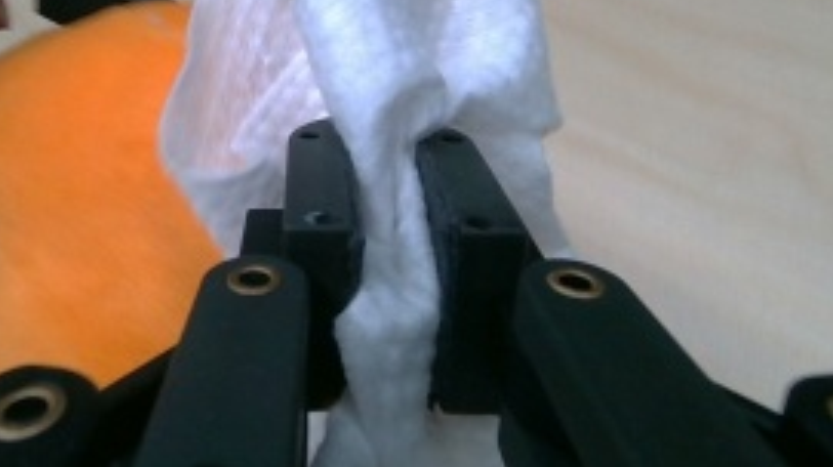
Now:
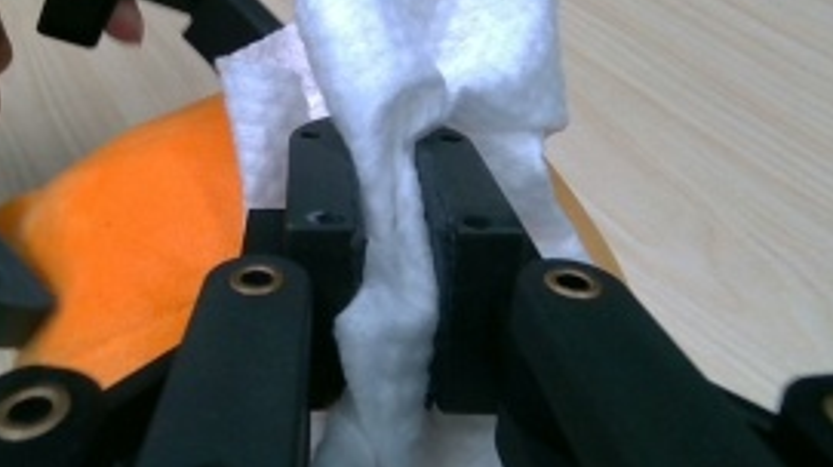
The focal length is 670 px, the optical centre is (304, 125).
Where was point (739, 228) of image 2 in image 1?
out of view
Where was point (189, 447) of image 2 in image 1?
on the gripper
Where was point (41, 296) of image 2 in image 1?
moved
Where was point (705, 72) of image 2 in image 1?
out of view
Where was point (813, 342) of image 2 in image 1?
out of view
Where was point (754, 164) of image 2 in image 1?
out of view
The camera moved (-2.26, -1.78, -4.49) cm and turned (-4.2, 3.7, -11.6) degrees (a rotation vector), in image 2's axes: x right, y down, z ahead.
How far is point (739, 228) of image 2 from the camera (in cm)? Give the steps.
Same point in image 1: out of view, so can't triangulate
Depth by eye ≈ 22.8 cm
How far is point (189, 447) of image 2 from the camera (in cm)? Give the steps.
Same point in image 1: it moves with the camera, so can't triangulate
Depth by eye ≈ 4.8 cm
